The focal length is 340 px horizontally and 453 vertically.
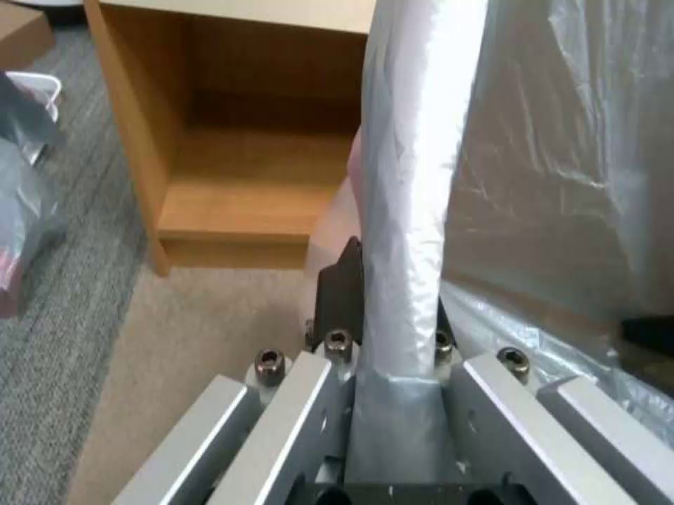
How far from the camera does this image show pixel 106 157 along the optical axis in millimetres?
619

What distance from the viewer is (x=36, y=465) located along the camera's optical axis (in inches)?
13.98

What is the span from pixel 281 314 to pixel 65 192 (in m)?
0.401

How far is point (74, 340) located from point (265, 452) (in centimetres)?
48.3

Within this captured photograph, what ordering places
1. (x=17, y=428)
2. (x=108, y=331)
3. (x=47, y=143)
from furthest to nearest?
(x=47, y=143), (x=108, y=331), (x=17, y=428)

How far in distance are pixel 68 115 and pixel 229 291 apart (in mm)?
481

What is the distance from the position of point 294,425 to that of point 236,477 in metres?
0.014

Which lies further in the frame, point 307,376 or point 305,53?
point 305,53

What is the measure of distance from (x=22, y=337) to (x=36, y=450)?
0.124 metres

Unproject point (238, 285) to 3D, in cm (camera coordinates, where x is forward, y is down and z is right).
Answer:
(50.3, 3.5, -14.5)

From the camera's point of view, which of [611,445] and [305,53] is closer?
[611,445]

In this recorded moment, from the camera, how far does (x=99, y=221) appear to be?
537 millimetres

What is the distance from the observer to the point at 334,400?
0.095m

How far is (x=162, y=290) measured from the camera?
1.582ft

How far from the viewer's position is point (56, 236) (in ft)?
1.676

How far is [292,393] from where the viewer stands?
82 mm

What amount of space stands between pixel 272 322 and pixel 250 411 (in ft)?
1.300

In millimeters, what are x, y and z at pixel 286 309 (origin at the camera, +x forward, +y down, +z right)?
(491, 60, -74)

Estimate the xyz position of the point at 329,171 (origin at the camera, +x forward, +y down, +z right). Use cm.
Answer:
(56.6, -10.1, -1.3)

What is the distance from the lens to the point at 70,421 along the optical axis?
380mm

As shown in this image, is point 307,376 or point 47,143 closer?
point 307,376

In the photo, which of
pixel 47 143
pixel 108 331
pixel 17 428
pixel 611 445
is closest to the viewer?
pixel 611 445

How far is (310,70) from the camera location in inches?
25.94
